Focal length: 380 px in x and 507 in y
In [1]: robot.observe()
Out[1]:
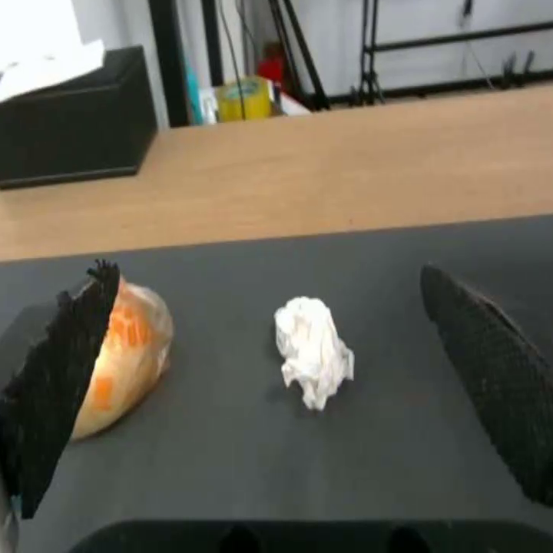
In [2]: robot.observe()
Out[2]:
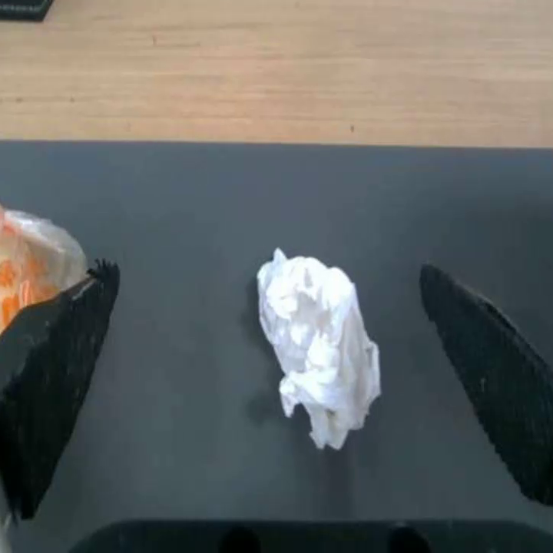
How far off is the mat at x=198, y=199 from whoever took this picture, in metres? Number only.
0.225
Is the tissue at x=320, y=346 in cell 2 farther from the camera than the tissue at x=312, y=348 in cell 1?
No
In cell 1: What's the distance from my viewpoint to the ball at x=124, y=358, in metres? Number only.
0.228
